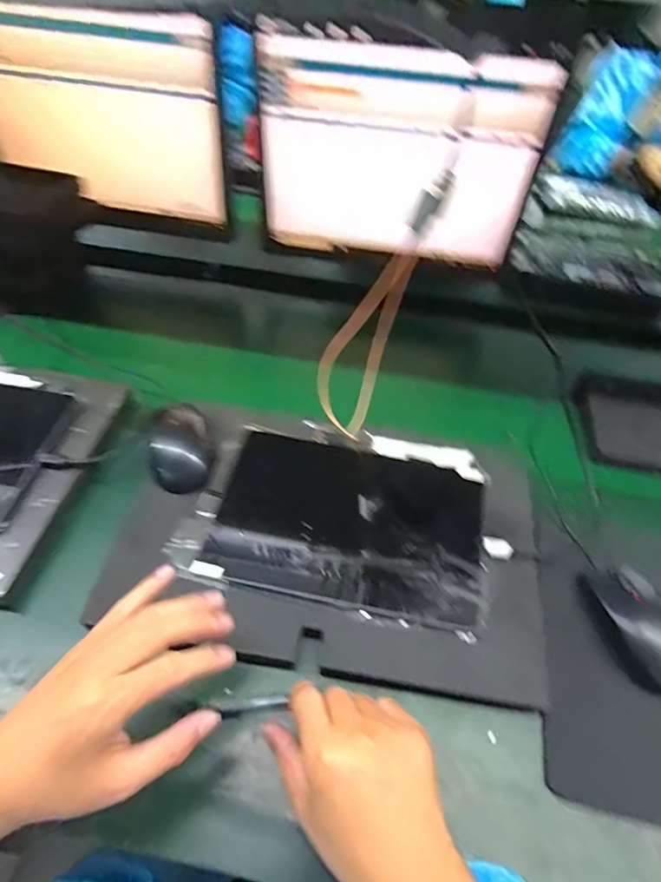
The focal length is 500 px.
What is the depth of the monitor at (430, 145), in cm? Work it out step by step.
Edges: (258, 81), (566, 81)
Physical size ≈ 40.7 cm
Size in the image = 566 - 258 = 308 px
Distance = focal length × physical size / size in the image = 500 × 40.7 / 308 = 66.1 cm
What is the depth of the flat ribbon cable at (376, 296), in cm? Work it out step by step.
Edges: (398, 254), (340, 432)
Physical size ≈ 20.0 cm
Size in the image = √((398 - 340)² + (432 - 254)²) = 187 px
Distance = focal length × physical size / size in the image = 500 × 20.0 / 187 = 53.5 cm
